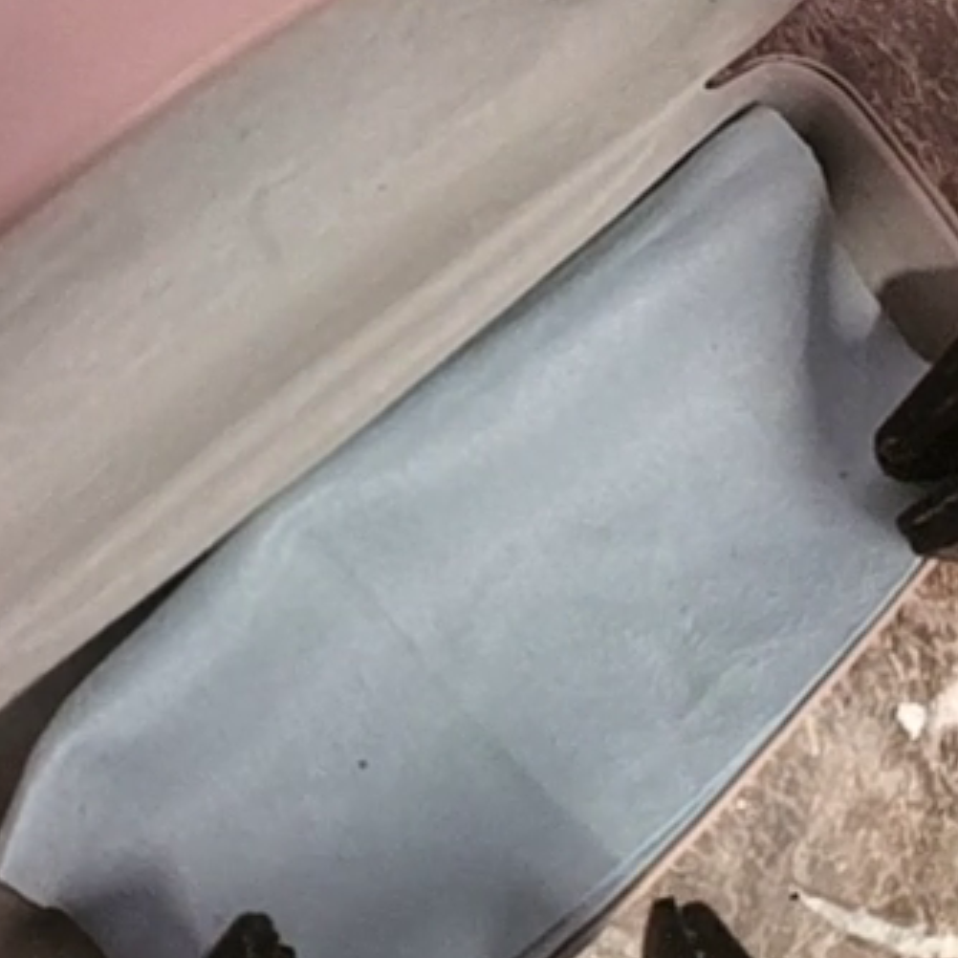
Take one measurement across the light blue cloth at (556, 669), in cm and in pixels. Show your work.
Real span ≈ 6.0 cm
Edge pixels: (344, 451), (696, 813)
Span in the image = √((696 − 344)² + (813 − 451)²) = 505 px
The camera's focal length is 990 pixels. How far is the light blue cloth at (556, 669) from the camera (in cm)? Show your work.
Distance from the camera = focal length × real span ÷ span in the image = 990 × 6.0 ÷ 505 = 11.8 cm
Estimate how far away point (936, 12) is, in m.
0.16
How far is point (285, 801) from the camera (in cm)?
10.9
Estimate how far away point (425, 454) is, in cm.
11.6
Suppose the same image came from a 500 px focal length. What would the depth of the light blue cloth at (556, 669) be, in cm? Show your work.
Distance from the camera = focal length × real span ÷ span in the image = 500 × 6.0 ÷ 505 = 5.9 cm
